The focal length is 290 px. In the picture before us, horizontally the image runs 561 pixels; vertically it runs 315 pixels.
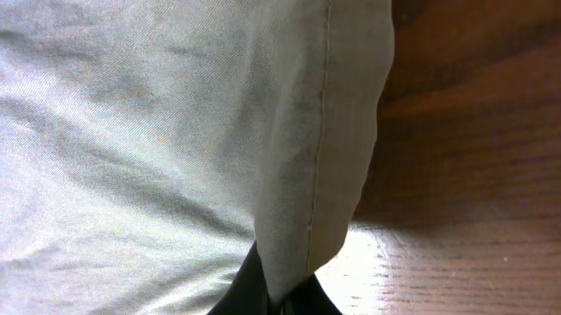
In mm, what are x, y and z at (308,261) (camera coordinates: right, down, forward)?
(9, 30, 80)

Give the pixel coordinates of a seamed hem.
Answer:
(312, 175)

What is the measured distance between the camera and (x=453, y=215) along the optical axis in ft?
0.285

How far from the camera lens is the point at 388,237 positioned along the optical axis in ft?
0.317

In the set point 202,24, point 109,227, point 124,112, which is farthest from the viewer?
point 109,227

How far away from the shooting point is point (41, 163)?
137 mm

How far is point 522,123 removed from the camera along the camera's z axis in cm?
7.4

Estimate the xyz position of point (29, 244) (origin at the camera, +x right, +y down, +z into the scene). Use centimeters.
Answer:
(-13.9, 4.9, 15.7)

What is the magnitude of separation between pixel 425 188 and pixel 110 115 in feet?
0.398

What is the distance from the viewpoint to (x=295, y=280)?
0.075 m

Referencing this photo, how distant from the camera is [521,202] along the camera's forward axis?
0.080 metres

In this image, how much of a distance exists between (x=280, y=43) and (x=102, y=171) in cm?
9.8

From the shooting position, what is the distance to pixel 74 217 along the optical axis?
141 millimetres

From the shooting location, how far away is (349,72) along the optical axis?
0.081 meters

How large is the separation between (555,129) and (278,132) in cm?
7.3

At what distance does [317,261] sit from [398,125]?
4.8cm

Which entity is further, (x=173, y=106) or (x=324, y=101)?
(x=173, y=106)

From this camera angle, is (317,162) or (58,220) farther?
(58,220)
